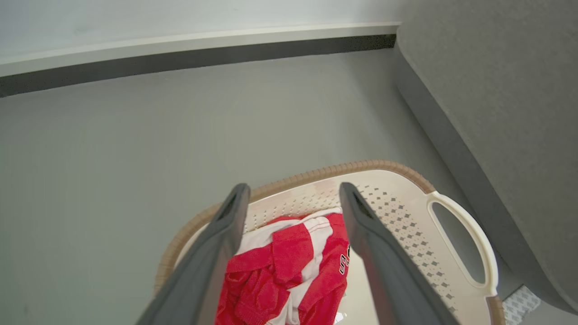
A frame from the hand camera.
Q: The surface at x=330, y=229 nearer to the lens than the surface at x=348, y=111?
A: yes
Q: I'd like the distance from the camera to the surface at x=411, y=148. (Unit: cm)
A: The camera is 46.0 cm from the surface at x=411, y=148.
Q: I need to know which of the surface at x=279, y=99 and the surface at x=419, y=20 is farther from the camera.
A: The farther one is the surface at x=279, y=99.
